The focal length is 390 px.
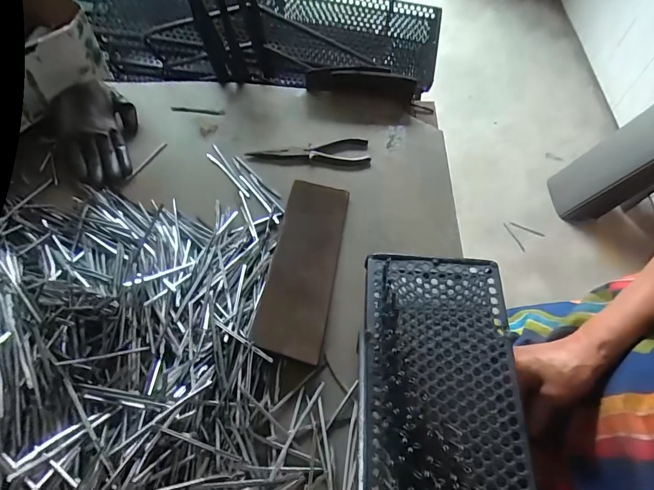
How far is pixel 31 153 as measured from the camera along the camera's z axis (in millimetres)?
621

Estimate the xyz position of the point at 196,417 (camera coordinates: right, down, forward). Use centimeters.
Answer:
(-13.4, 17.8, 40.8)

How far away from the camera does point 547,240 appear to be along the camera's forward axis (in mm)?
1122

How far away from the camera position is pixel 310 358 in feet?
1.448

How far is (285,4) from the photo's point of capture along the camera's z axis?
29.79 inches

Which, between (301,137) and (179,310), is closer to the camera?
(179,310)

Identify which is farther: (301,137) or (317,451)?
(301,137)

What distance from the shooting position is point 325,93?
673 millimetres

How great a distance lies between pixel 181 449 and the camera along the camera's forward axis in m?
0.389

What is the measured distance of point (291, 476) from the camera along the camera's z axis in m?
0.396

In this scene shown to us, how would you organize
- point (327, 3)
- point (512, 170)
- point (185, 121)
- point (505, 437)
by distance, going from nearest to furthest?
1. point (505, 437)
2. point (185, 121)
3. point (327, 3)
4. point (512, 170)

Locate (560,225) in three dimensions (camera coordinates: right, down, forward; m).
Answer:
(0.718, -0.061, 1.158)

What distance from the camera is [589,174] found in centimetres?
108.0

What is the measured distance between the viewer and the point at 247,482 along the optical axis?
0.387 m

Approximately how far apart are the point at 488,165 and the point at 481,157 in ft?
0.118

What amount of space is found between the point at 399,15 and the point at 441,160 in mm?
341

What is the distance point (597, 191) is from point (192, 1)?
1.119 meters

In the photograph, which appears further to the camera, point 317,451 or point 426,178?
point 426,178

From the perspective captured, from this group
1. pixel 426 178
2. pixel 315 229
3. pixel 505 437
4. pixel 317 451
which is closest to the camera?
pixel 505 437

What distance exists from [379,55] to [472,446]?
26.91 inches

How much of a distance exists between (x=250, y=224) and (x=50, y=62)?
374mm

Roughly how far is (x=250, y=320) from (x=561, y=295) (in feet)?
2.949

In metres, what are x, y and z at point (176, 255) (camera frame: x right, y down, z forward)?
(-0.201, 0.013, 0.526)
